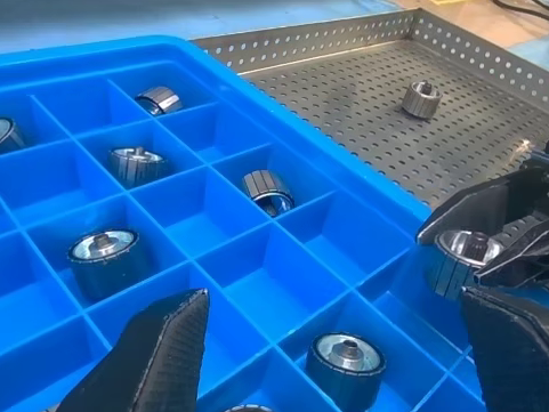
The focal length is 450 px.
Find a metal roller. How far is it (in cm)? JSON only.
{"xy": [420, 101], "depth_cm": 43.3}
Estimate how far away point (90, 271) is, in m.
0.21
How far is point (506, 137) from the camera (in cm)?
45.5
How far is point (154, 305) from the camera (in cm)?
9.1
